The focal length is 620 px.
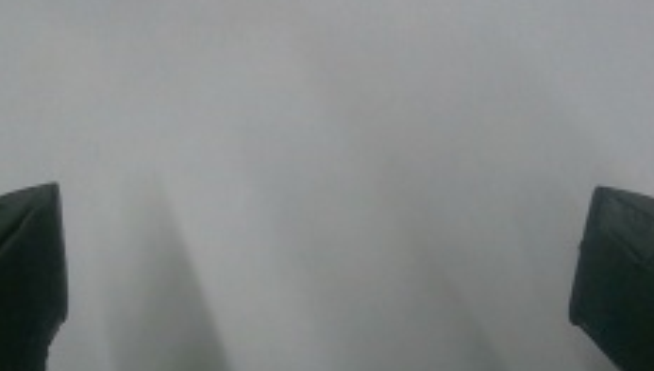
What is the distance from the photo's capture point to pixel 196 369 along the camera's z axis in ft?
0.39

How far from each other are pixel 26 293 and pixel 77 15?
0.12 meters

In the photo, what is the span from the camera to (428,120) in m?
0.15

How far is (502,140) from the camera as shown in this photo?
0.15m

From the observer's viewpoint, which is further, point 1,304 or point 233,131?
point 233,131

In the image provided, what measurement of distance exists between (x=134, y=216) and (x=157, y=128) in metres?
0.03

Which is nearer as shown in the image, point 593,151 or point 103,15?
point 593,151

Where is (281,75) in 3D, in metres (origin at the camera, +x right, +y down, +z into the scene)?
(-0.012, -0.028, 0.157)

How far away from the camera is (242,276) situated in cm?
12.8

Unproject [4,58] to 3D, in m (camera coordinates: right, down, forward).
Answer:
(-0.089, -0.035, 0.160)

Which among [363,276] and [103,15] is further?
[103,15]

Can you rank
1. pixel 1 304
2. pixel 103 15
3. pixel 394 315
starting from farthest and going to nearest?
1. pixel 103 15
2. pixel 394 315
3. pixel 1 304

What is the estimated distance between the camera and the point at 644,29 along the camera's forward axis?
0.17m

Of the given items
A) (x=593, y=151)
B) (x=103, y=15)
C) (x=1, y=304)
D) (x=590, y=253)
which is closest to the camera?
(x=1, y=304)

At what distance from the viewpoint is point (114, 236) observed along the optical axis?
13.2 cm

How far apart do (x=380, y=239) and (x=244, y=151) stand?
38mm

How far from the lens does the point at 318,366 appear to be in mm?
119

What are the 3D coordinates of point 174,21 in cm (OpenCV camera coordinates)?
(-4.3, -4.6, 16.7)

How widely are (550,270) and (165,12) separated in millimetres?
118

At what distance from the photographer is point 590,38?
16.4cm

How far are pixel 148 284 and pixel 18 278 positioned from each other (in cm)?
5.5

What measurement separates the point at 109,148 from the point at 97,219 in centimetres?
1.9

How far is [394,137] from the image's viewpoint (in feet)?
0.48
